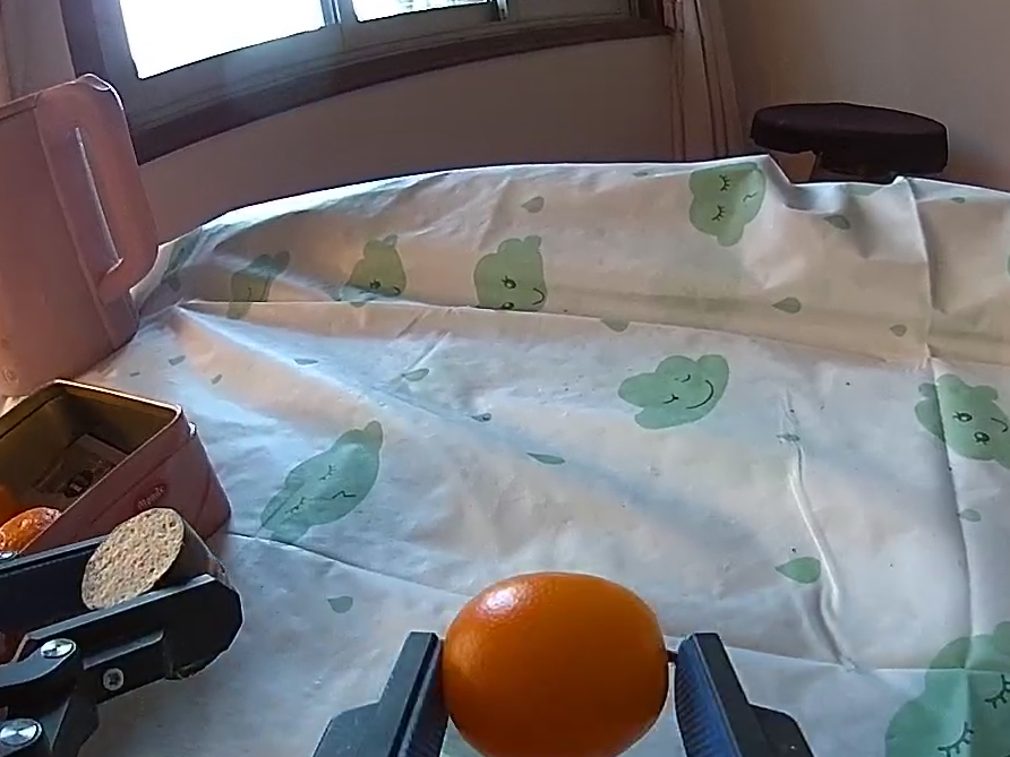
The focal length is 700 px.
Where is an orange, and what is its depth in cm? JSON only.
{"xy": [551, 663], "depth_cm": 10.4}
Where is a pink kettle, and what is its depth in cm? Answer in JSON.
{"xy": [42, 199], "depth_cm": 35.9}
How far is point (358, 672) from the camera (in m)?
0.19
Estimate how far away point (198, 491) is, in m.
0.24
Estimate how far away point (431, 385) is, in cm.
31.8
